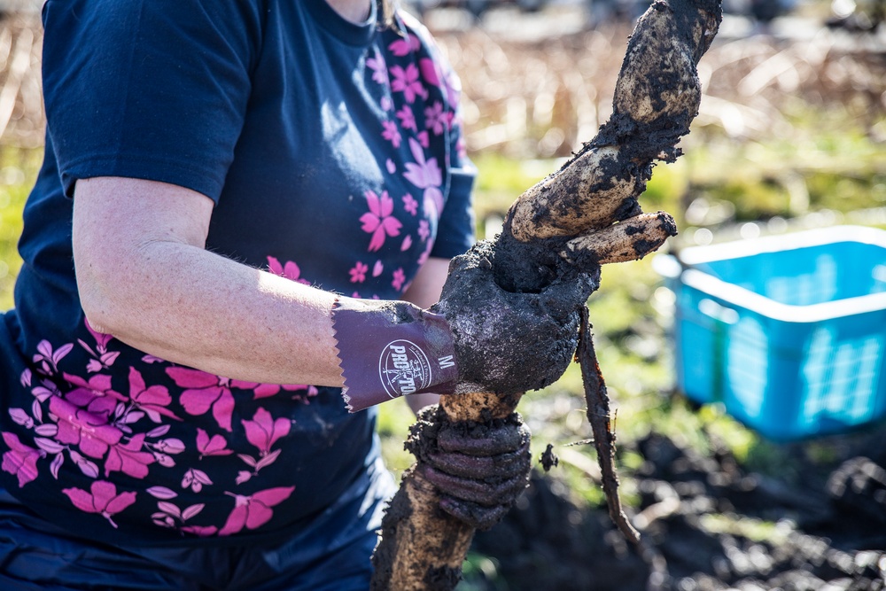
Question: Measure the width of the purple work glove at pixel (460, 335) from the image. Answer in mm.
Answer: 106 mm, roughly.

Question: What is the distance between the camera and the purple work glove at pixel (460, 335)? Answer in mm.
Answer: Its depth is about 940 mm.

